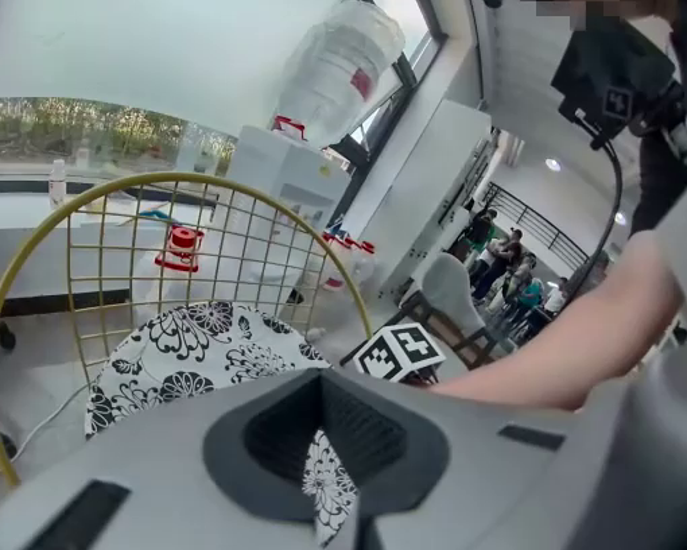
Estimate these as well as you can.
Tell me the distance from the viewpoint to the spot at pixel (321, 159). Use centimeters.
50.2 centimeters
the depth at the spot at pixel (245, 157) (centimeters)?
50.2 centimeters
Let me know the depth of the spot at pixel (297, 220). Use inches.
13.1 inches
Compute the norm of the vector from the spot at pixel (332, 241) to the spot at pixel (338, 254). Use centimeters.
9.6 centimeters
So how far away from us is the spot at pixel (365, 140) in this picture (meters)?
1.549 meters
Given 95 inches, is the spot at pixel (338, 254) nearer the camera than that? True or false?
True
